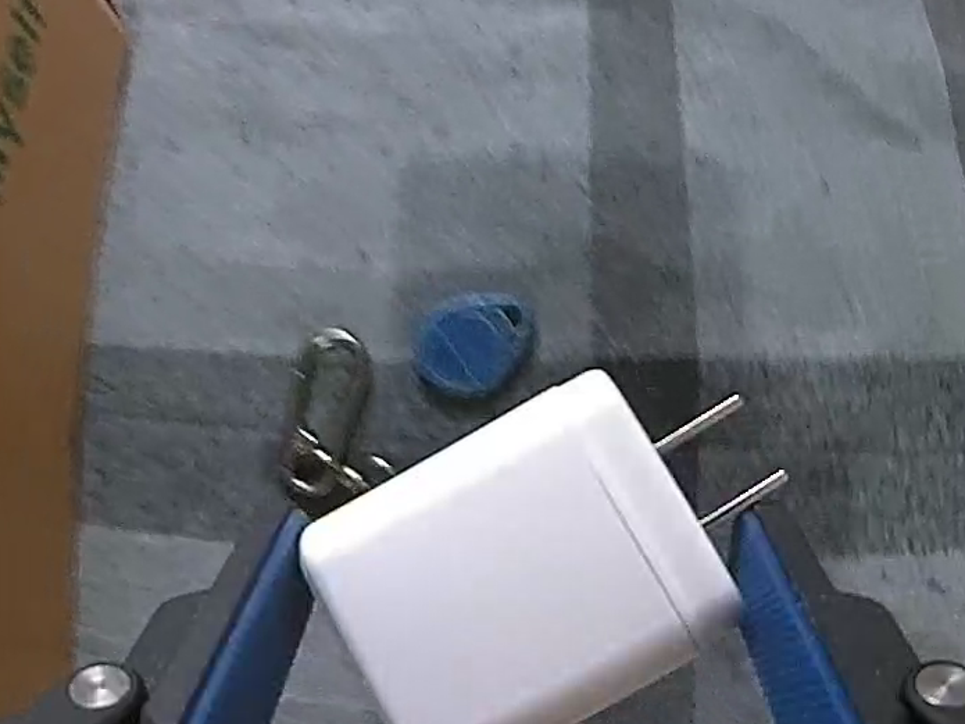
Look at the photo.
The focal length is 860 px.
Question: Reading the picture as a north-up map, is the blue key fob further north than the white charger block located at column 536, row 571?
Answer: yes

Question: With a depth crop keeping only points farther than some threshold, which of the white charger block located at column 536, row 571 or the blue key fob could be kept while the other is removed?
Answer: the blue key fob

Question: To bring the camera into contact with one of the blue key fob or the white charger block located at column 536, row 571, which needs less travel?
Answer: the white charger block

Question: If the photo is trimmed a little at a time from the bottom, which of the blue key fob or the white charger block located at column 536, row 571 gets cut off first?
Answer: the white charger block

